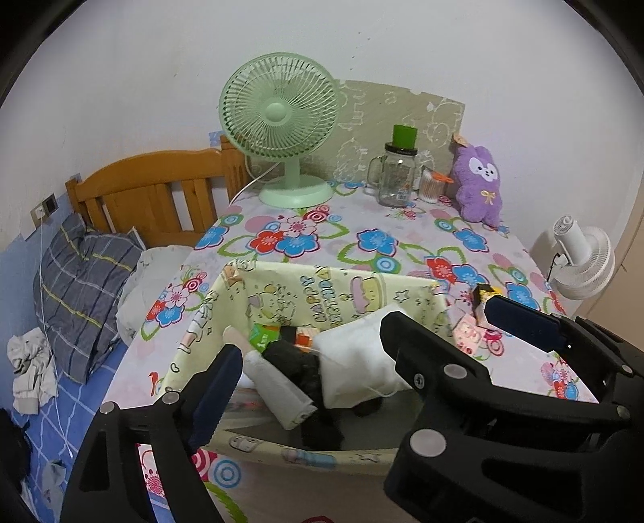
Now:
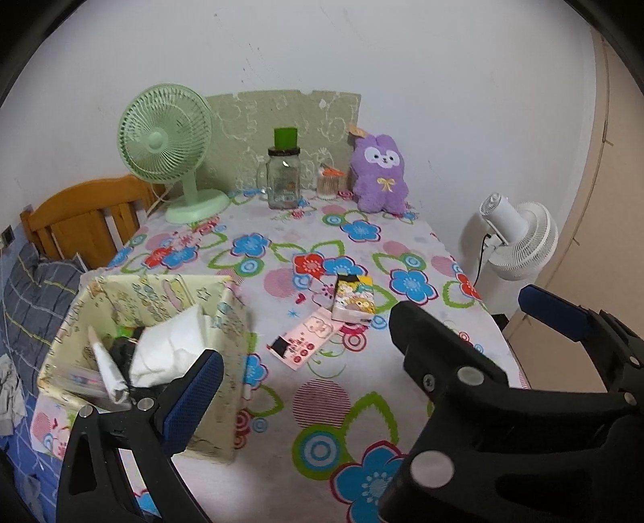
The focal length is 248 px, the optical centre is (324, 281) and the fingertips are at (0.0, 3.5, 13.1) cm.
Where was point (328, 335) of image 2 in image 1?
[478, 340]
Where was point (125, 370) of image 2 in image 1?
[308, 387]
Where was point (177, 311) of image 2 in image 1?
[356, 314]
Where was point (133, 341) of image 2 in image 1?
[306, 348]
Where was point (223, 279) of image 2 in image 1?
[430, 284]
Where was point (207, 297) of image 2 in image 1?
[403, 301]
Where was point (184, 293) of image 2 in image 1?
[377, 293]
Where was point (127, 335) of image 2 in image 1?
[277, 337]
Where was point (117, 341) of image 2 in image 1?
[275, 348]
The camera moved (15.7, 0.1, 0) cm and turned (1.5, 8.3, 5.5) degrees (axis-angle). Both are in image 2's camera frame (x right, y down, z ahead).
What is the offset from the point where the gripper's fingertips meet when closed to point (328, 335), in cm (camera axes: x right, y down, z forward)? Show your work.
Same point in image 1: (478, 340)
Lens distortion: too large to triangulate
Depth ≈ 28.6 cm
Right of the camera ≈ 0.4 cm
Down from the camera ≈ 6.4 cm
Offset = (right, down, depth) − fingertips = (0.4, 6.4, 28.6) − (0.0, 3.5, 13.1) = (0.4, 2.9, 15.5) cm
Between the fingers? no
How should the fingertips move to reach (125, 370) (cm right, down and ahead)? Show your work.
Same point in image 1: (308, 387)
Lens distortion: too large to triangulate
Depth ≈ 16.7 cm
Right of the camera ≈ -18.8 cm
Down from the camera ≈ 8.5 cm
Offset = (right, down, depth) − fingertips = (-18.8, 8.5, 16.7) − (0.0, 3.5, 13.1) = (-18.8, 5.0, 3.6) cm
Between the fingers? no
